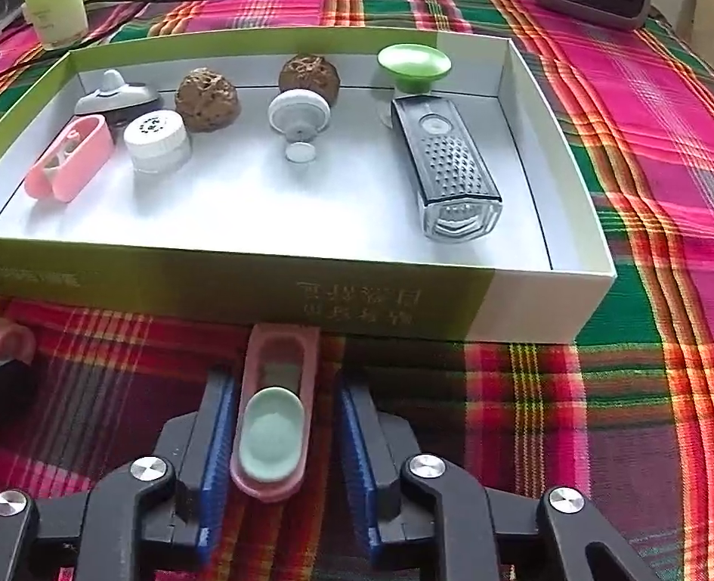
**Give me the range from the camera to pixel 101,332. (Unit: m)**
0.138 metres from the camera.

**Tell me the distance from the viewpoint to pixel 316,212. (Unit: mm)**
172 millimetres.

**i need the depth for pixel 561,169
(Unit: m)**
About 0.150 metres from the camera.

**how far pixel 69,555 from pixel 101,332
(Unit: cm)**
My estimate is 9.4 centimetres.

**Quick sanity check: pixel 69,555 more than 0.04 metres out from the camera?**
yes

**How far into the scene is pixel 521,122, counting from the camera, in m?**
Close to 0.189 metres.

